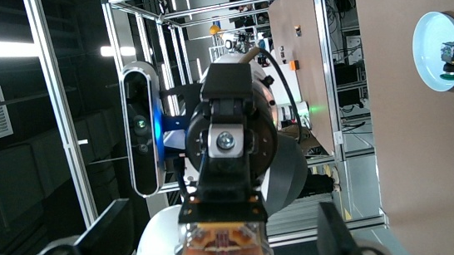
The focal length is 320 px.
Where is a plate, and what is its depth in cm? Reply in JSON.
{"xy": [436, 29], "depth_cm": 72.8}
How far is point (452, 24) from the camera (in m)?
0.669
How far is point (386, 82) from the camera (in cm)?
106.2
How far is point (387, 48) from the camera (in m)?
1.008
